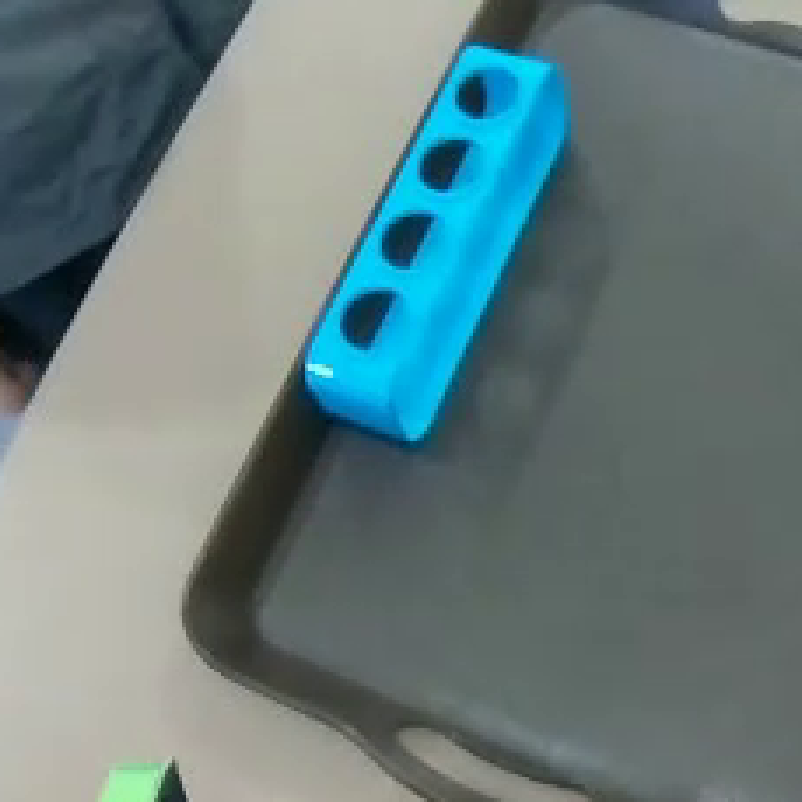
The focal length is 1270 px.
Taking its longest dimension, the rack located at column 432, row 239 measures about 17.2 cm.
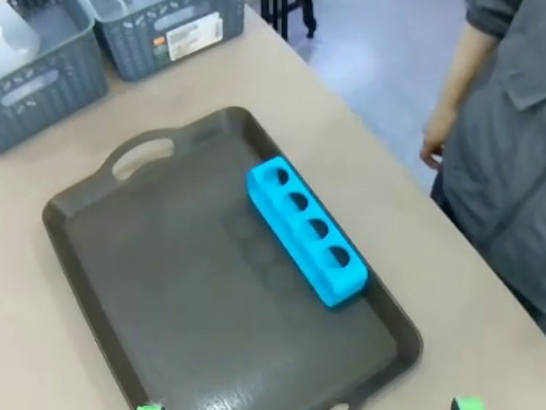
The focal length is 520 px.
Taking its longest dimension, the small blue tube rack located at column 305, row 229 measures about 17.4 cm.
